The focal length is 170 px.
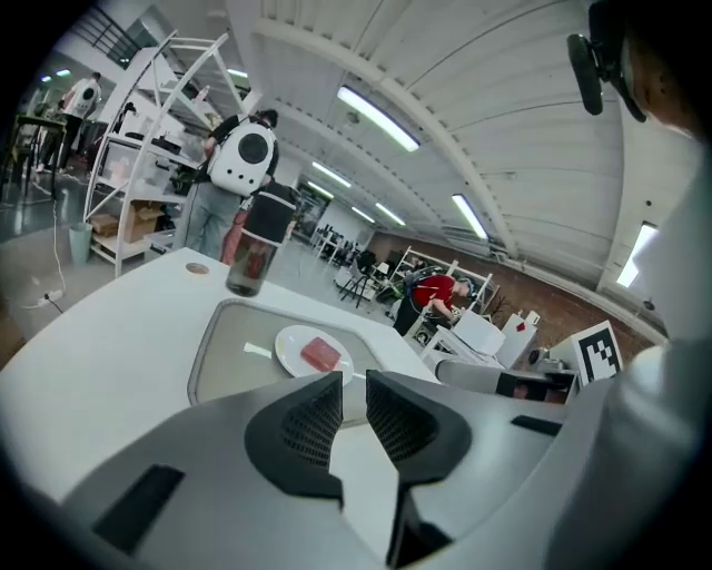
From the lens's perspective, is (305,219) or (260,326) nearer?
(260,326)

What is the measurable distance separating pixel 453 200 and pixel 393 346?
12.017 feet

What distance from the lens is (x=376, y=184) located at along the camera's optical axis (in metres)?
4.19

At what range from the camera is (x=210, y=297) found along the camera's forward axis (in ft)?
0.89

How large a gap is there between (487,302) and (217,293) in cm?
429.9

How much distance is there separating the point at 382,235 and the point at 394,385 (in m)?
5.70

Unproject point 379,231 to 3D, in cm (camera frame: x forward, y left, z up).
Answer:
(551.4, -86.1, 180.1)

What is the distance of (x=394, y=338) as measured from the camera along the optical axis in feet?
2.01

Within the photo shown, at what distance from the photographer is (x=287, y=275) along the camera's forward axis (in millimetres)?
2776

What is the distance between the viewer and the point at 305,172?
4502 mm

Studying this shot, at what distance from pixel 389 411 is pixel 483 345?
1.47 meters

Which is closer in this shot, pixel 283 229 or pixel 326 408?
pixel 326 408

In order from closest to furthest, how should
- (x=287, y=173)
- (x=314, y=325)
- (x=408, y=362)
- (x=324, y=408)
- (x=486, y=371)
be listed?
(x=324, y=408)
(x=486, y=371)
(x=314, y=325)
(x=408, y=362)
(x=287, y=173)

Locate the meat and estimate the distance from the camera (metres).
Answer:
(318,354), 0.274 metres

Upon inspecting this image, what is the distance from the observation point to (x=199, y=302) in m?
0.24

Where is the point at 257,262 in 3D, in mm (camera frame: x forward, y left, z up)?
(325, 204, 46)

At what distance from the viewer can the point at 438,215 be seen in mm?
4007

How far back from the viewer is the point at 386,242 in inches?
209.16
